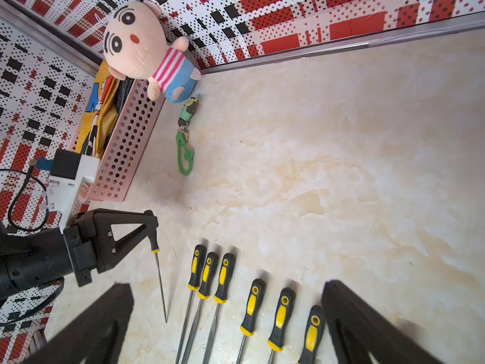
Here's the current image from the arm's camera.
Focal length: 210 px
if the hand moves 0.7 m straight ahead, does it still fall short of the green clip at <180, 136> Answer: No.
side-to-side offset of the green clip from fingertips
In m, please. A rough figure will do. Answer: 0.09 m to the left, roughly.
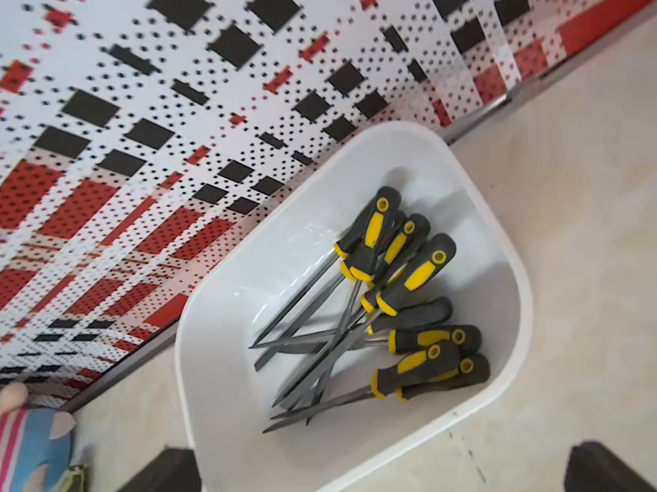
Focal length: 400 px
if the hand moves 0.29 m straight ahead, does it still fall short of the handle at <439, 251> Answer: No.
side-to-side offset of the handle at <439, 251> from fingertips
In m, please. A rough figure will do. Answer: 0.04 m to the right, roughly.
